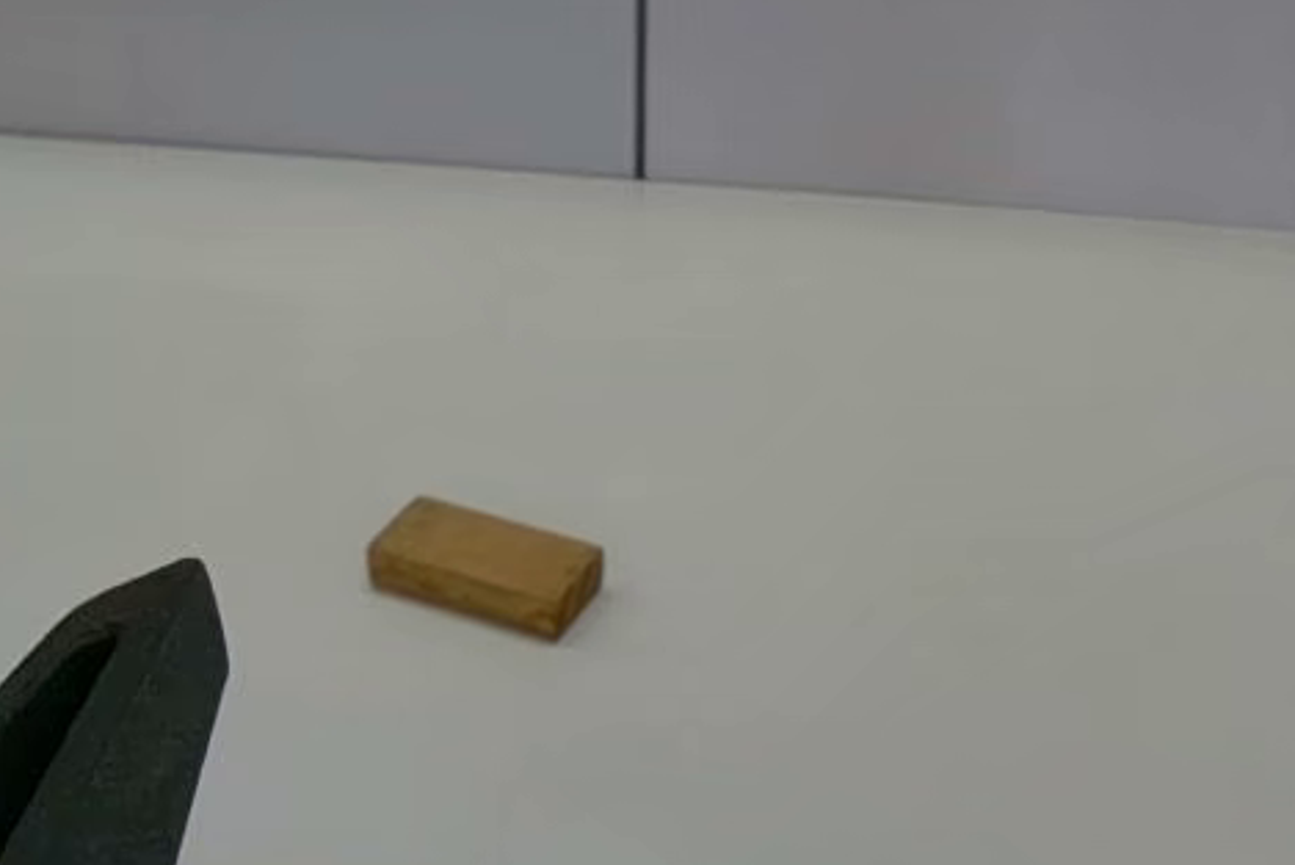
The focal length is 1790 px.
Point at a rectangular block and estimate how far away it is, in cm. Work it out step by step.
Location: (459, 559)
Edge pixels: (378, 535), (592, 597)
Apparent size = sqrt((592 - 378)**2 + (597 - 535)**2) = 223 px
Real size ~ 6.2 cm
Distance from the camera = focal length * real size / apparent size = 1790 * 6.2 / 223 = 49.8 cm
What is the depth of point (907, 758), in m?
0.44
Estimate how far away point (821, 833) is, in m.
0.42
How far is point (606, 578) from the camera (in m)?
0.49
